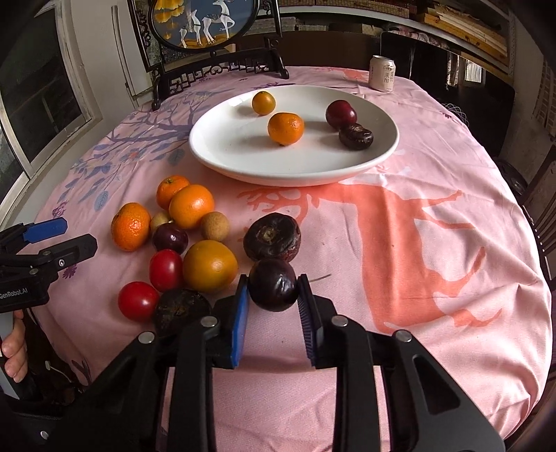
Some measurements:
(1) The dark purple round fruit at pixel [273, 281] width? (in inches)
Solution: ~1.0 inches
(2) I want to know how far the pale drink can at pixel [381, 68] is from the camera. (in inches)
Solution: ~13.6 inches
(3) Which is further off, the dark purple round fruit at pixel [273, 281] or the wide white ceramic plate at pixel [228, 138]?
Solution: The wide white ceramic plate
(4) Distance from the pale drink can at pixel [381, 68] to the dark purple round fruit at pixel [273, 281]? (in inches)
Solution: ~20.6 inches
